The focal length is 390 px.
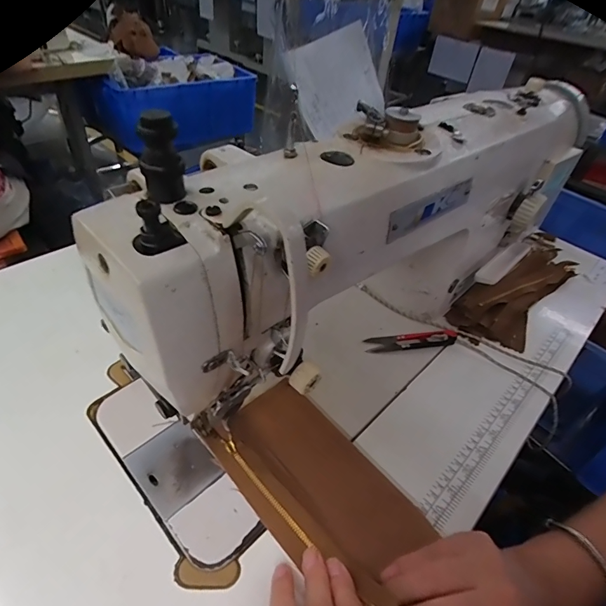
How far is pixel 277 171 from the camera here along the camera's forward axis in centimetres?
23.2

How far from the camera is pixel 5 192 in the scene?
89.8cm

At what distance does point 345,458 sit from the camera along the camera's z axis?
0.335 meters

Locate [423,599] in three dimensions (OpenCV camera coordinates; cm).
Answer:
(7.5, 18.4, 24.1)

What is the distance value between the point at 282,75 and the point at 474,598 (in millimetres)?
657

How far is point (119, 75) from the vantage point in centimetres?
114.2

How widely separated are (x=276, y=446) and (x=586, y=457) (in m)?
0.541

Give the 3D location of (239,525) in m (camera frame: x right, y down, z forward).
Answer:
(-0.048, 0.167, 0.293)

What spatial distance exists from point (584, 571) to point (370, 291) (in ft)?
1.036

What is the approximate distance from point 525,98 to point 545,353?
0.893ft

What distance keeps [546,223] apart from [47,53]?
1.442 m

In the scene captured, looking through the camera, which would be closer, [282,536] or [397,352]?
[282,536]

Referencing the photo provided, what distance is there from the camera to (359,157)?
25.3 cm

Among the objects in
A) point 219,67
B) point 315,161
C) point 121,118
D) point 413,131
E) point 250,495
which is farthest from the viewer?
point 219,67

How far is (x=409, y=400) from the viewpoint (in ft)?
1.267

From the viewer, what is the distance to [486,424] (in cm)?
37.5

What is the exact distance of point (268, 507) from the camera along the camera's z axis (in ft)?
0.981

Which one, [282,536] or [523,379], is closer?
[282,536]

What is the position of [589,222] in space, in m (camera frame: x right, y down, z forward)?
(0.660, -0.187, 0.898)

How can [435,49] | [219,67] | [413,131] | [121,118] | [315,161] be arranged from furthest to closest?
[435,49] → [219,67] → [121,118] → [413,131] → [315,161]

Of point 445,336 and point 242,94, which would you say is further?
point 242,94

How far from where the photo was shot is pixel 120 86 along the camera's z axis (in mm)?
1150

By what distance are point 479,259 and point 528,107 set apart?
19.9cm
